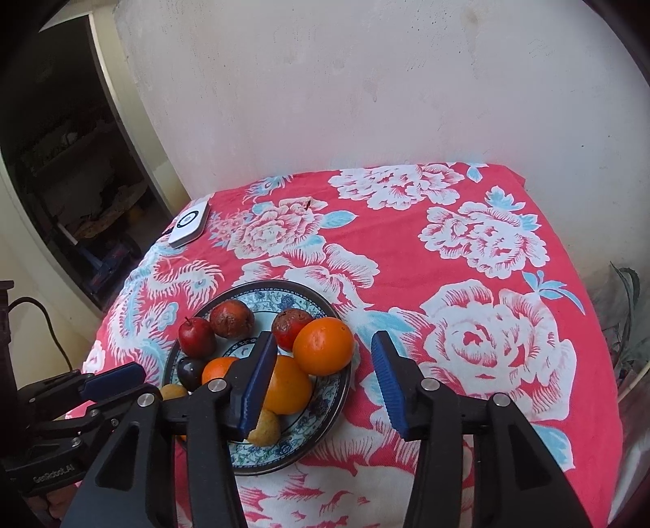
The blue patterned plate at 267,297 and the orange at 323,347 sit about 9.0 cm from each other.
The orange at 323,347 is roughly 3.3 cm across.
